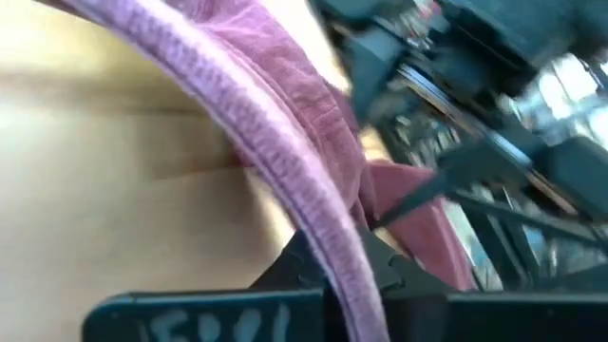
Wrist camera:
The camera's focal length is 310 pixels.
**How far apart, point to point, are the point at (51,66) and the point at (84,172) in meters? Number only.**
0.07

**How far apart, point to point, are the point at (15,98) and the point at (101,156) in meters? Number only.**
0.05

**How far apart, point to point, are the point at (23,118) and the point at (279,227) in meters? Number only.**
0.21

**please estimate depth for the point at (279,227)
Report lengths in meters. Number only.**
0.31

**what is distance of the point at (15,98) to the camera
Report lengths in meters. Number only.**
0.16

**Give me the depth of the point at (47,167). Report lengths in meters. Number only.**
0.16

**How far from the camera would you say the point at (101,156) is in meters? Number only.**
0.18

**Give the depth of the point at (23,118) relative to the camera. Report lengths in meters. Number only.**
0.16

